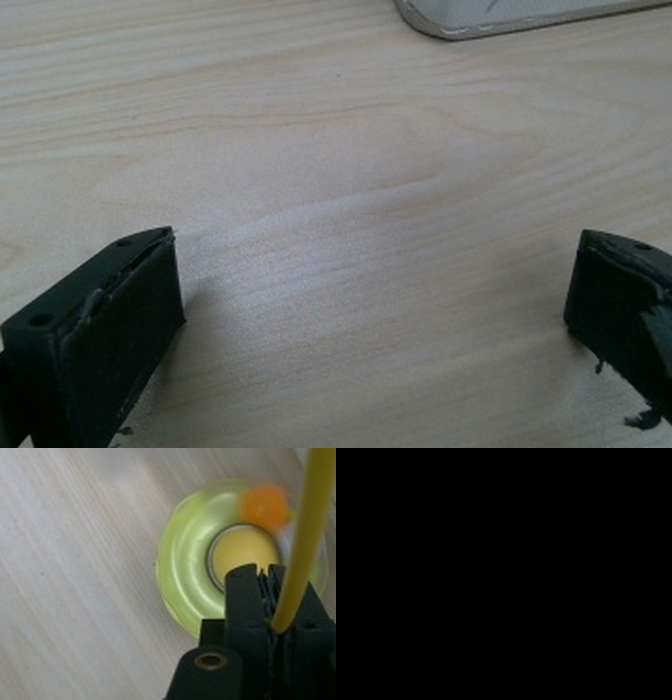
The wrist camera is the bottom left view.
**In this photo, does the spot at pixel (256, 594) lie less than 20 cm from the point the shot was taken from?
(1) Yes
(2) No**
(1)

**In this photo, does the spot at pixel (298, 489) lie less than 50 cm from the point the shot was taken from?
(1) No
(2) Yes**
(2)

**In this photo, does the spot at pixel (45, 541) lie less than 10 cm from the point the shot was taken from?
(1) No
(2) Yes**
(1)

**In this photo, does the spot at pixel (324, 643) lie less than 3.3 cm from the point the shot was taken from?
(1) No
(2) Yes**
(1)

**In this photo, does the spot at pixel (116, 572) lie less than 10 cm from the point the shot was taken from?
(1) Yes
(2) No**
(2)

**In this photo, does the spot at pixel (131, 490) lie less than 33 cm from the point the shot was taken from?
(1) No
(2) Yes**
(2)

